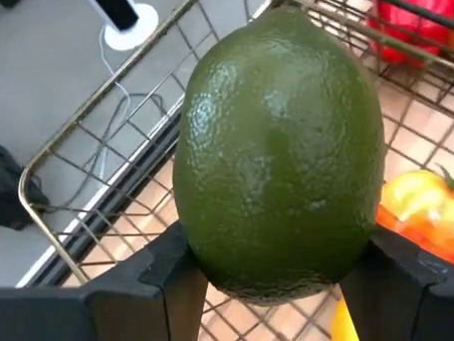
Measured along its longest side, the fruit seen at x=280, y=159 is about 2.8 in.
